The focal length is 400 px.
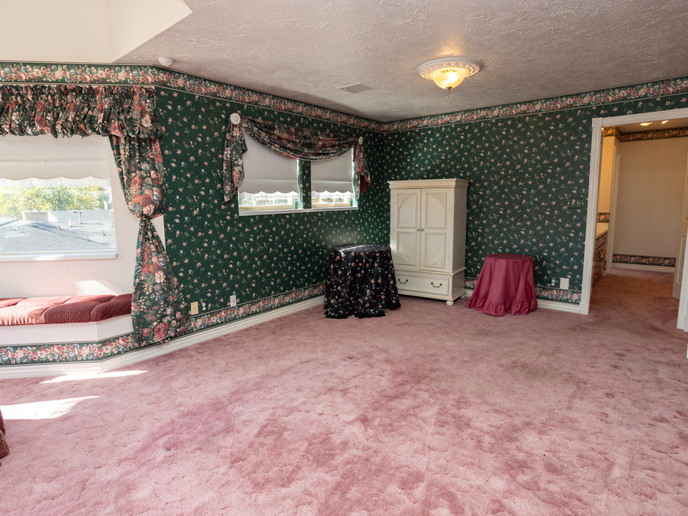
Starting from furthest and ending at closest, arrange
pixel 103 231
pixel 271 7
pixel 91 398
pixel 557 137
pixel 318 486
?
pixel 557 137, pixel 103 231, pixel 91 398, pixel 271 7, pixel 318 486

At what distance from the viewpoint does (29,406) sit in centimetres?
270

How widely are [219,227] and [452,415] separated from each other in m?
2.71

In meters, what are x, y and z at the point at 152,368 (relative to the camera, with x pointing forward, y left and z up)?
(3.25, 1.56, -0.90)

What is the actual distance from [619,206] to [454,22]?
256 inches

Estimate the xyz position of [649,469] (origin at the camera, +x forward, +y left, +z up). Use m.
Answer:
(1.97, -1.53, -1.06)

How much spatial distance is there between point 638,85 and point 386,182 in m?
3.13

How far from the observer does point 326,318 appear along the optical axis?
4.51 m

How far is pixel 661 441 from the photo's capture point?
7.13ft

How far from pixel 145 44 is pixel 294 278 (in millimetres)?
2702

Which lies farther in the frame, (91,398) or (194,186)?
(194,186)

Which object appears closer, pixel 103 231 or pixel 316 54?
pixel 316 54

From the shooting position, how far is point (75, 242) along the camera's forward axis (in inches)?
141

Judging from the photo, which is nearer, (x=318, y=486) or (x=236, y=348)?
(x=318, y=486)

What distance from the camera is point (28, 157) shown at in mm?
3359

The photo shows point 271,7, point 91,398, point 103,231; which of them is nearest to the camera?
point 271,7

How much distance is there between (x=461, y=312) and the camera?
4.66 metres

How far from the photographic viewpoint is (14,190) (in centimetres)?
345

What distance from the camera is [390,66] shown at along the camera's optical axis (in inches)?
130

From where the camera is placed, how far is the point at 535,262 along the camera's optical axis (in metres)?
4.85

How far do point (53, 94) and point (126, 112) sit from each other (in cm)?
56

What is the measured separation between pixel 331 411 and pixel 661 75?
13.7 ft

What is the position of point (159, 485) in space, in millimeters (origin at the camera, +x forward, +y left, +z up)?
(1933, 895, -1104)
